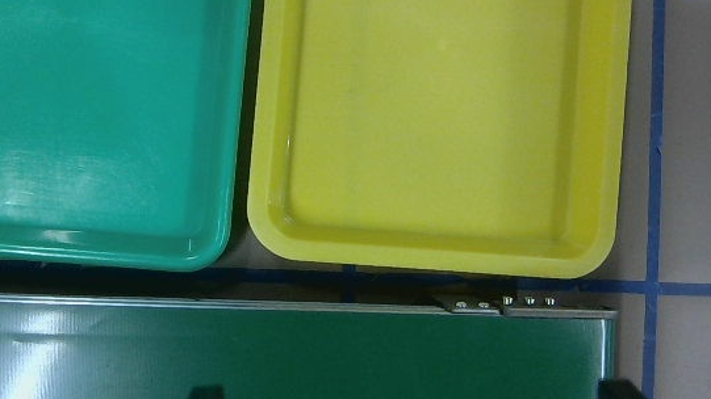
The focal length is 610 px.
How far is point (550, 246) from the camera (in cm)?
45.7
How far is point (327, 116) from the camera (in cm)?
44.8
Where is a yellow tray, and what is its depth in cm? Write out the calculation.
Location: (442, 89)
Edges: (264, 47), (624, 71)
Size in the image = √((624 − 264)² + (71 − 47)²) = 361 px
Physical size ≈ 26.0 cm
Distance = focal length × physical size ÷ size in the image = 610 × 26.0 ÷ 361 = 43.9 cm
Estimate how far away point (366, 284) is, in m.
0.450
